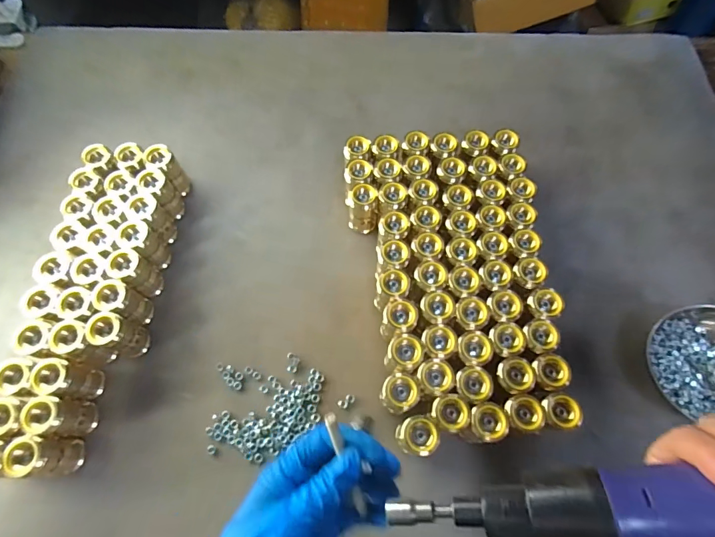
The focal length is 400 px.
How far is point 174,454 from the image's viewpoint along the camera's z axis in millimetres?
373

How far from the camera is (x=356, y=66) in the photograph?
55.6 centimetres

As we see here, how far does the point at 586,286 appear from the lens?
45.3 centimetres

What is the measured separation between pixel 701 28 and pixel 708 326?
4.090 feet

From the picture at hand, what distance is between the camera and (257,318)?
0.426 metres

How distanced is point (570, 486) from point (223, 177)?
18.42 inches

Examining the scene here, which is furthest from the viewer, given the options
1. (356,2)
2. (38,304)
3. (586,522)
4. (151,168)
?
(356,2)

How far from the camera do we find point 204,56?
549 millimetres

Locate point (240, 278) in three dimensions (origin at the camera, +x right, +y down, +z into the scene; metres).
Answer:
(-0.130, 0.011, 0.441)

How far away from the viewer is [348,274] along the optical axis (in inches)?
17.83

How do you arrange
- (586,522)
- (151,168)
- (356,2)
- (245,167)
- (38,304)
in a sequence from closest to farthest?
(586,522)
(38,304)
(151,168)
(245,167)
(356,2)

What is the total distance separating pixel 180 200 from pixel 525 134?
0.443 meters

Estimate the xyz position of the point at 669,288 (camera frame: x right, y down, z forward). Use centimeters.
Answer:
(34.6, 2.3, 44.0)

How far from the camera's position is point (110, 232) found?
1.324 feet

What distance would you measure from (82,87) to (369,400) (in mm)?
552

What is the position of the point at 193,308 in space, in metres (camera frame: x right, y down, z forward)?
(-0.179, 0.044, 0.431)

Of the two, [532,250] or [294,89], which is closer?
[532,250]

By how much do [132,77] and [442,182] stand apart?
448mm

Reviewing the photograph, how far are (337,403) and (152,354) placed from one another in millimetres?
199

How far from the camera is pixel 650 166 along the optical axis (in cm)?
49.9

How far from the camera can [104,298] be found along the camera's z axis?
376mm

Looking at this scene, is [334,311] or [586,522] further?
[334,311]

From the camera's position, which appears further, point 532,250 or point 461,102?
point 461,102
